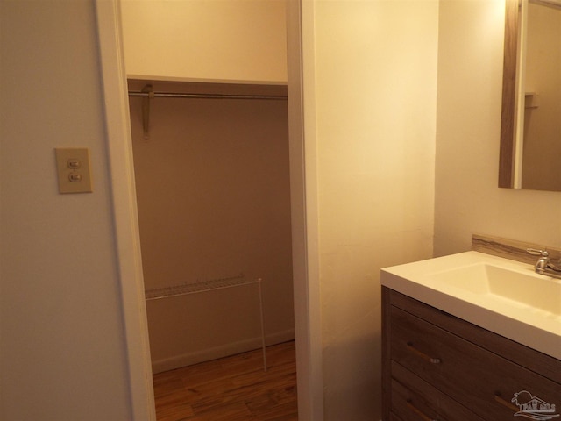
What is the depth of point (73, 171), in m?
1.04
